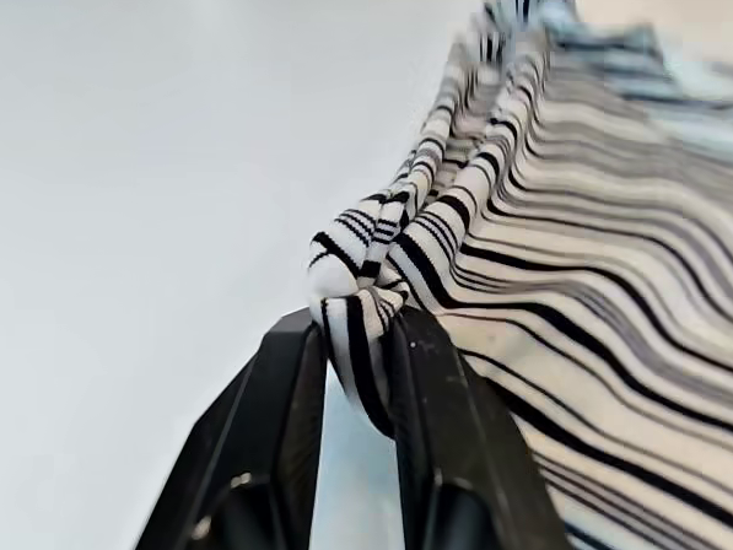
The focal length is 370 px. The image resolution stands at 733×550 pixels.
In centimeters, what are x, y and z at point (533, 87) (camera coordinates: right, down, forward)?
(8.6, -9.6, 19.7)

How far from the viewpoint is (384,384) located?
8.4 centimetres

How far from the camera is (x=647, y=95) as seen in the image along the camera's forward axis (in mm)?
193

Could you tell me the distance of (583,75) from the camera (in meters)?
0.20

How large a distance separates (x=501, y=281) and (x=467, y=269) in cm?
1.2

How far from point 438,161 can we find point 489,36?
0.385 feet

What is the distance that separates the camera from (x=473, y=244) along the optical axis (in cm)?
13.4

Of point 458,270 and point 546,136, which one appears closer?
point 458,270

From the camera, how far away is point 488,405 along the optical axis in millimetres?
60

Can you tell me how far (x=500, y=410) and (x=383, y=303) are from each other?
36 millimetres

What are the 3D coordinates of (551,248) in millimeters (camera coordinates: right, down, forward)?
(66, -9, 132)

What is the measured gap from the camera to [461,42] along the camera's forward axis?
0.21 meters

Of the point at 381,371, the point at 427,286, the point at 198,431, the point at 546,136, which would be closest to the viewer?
the point at 198,431

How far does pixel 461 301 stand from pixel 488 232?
3.3 centimetres

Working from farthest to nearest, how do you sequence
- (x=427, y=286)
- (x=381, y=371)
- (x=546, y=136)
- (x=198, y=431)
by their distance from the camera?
1. (x=546, y=136)
2. (x=427, y=286)
3. (x=381, y=371)
4. (x=198, y=431)

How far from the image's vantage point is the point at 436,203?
0.13 m

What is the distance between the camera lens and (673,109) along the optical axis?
0.18 metres

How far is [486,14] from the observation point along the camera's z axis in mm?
223

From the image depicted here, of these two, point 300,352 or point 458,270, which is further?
point 458,270

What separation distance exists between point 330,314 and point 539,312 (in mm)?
71

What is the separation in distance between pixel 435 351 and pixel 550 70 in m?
0.20

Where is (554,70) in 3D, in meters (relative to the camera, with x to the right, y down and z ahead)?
(0.102, -0.110, 0.208)
